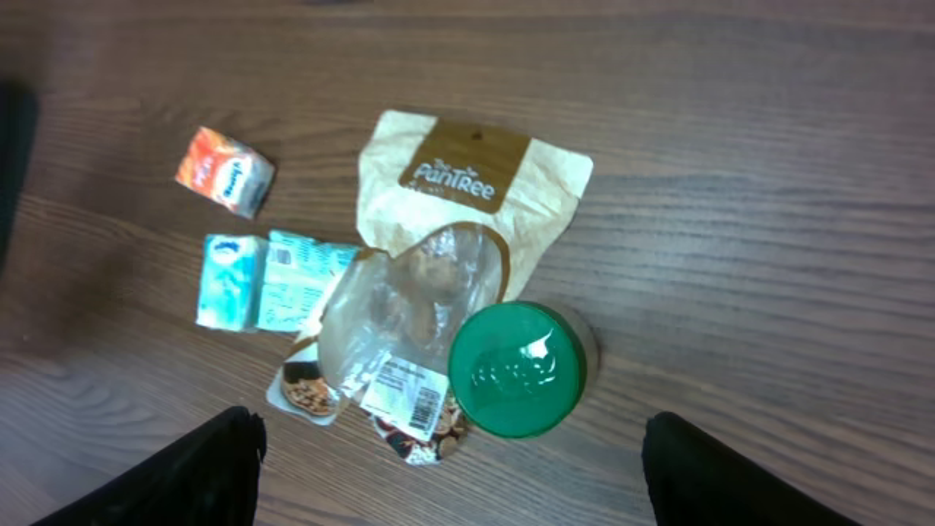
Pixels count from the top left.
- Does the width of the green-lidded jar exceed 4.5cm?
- yes
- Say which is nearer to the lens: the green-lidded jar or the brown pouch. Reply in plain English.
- Of the green-lidded jar and the brown pouch, nearest the camera position is the green-lidded jar.
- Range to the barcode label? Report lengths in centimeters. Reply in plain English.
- Along the camera's viewing axis, the barcode label is 27.7cm out.
